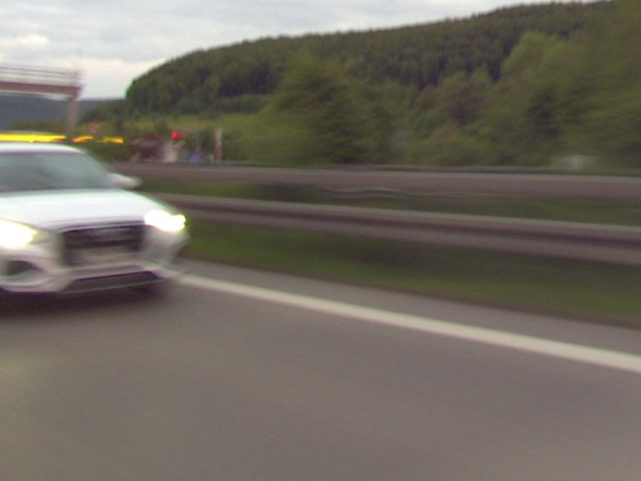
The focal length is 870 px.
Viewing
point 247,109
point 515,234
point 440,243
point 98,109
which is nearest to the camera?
point 515,234

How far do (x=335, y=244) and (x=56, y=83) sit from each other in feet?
193

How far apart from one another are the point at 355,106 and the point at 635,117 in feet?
92.2

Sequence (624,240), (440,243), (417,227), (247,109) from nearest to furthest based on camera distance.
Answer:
(624,240) < (417,227) < (440,243) < (247,109)

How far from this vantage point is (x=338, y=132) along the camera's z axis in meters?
64.0

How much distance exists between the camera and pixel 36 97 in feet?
215

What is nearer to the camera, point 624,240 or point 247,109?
point 624,240

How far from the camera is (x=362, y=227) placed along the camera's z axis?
9840mm

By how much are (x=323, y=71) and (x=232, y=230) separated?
175 ft

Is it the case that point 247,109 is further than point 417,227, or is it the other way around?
point 247,109

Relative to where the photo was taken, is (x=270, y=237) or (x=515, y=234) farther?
(x=270, y=237)

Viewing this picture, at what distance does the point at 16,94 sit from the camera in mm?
64671

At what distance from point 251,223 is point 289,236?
1.88 ft

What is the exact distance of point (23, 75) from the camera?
2538 inches

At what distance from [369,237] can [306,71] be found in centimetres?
5468

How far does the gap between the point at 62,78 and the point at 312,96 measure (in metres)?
17.7

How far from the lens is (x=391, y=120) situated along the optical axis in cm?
7496

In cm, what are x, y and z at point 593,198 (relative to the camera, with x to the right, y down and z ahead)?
(301, -42, 928)

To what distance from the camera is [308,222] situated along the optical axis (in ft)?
35.2

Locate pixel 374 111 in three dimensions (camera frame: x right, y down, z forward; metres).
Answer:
(4.63, -10.47, 73.23)

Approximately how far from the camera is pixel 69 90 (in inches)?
2621

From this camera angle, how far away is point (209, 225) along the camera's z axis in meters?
13.7

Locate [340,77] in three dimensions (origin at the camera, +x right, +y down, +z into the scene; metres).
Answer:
(1.60, -12.09, 66.65)
